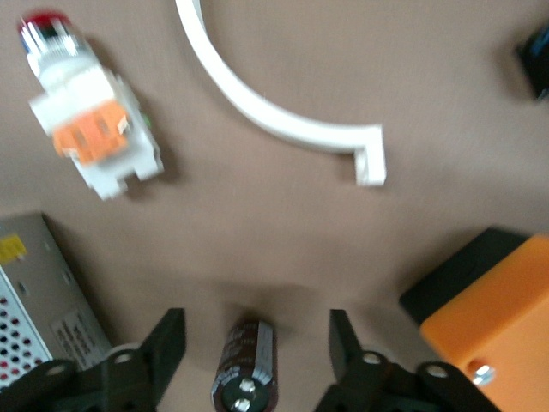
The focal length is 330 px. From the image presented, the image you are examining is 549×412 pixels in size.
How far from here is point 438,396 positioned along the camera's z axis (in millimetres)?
93

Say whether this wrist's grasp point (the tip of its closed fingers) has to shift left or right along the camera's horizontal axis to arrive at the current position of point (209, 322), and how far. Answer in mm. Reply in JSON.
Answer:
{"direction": "left", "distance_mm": 28}

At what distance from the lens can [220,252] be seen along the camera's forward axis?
0.597ft

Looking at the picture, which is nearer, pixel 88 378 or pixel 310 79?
pixel 88 378

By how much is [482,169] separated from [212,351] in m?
0.180

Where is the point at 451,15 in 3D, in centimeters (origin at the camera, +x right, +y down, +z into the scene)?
(8.8, -9.8, 16.7)

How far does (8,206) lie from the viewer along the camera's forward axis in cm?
17.7

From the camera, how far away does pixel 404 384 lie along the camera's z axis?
106mm

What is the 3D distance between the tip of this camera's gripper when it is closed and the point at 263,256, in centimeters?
4.1

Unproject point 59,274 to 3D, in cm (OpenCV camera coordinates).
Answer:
(-11.3, 3.3, 17.0)

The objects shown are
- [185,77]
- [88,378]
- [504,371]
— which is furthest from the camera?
[185,77]

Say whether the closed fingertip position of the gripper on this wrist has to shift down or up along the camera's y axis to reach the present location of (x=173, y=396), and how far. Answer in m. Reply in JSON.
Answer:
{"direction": "down", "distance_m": 0.047}

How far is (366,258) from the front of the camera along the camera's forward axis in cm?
18.3

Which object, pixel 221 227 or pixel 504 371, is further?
pixel 221 227

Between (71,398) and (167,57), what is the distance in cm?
15.1

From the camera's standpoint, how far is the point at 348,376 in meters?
0.100

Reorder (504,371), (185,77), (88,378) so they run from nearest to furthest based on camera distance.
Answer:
1. (88,378)
2. (504,371)
3. (185,77)

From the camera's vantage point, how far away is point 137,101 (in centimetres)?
16.9

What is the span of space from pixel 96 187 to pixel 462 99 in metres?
0.189

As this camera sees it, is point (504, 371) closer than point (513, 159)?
Yes

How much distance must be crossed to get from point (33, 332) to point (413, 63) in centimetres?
22.2

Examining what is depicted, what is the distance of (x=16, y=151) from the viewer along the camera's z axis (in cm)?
17.4

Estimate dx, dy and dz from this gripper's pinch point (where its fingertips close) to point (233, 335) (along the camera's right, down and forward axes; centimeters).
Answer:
(-1.2, 0.3, 0.9)

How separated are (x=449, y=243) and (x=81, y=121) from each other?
19.4 cm

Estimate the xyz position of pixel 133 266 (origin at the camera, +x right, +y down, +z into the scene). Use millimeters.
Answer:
(-79, 31, 182)

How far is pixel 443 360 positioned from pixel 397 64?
0.546 ft

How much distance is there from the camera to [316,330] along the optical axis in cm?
18.9
